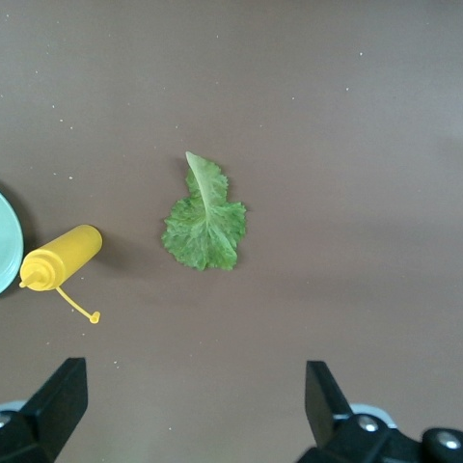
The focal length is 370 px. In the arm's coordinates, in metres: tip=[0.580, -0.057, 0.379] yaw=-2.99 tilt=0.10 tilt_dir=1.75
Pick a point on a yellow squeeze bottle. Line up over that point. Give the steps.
Yellow squeeze bottle: at (53, 262)
Going straight down, the gripper lands at: (212, 219)
Gap right in the picture ~ -0.170 m
Gap up in the picture ~ -0.022 m
Picture right, in the arm's axes = (cos(yaw), sin(yaw)) = (cos(-2.99), sin(-2.99)) = (-0.989, -0.151)
Picture up, in the arm's axes = (-sin(yaw), cos(yaw)) = (0.151, -0.989)
Move = gap right * picture right + gap up * picture up = -0.170 * (-0.989, -0.151) + (-0.022) * (0.151, -0.989) = (0.165, 0.047) m
Target = tip + move = (0.580, -0.057) + (0.165, 0.047) = (0.745, -0.010) m
Length of the move = sqrt(0.165**2 + 0.047**2) = 0.172 m
Lined up before the move (within 0.02 m)? 0.172 >= 0.02, so no
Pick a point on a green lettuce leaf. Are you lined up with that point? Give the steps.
Green lettuce leaf: at (205, 226)
Going straight down, the gripper lands at: (212, 219)
Gap right in the picture ~ -0.009 m
Gap up in the picture ~ -0.009 m
Picture right, in the arm's axes = (cos(yaw), sin(yaw)) = (cos(-2.99), sin(-2.99)) = (-0.989, -0.151)
Picture up, in the arm's axes = (-sin(yaw), cos(yaw)) = (0.151, -0.989)
Move = gap right * picture right + gap up * picture up = -0.009 * (-0.989, -0.151) + (-0.009) * (0.151, -0.989) = (0.008, 0.010) m
Target = tip + move = (0.580, -0.057) + (0.008, 0.010) = (0.588, -0.047) m
Length of the move = sqrt(0.008**2 + 0.010**2) = 0.013 m
Lined up (within 0.02 m)? 0.013 < 0.02, so yes
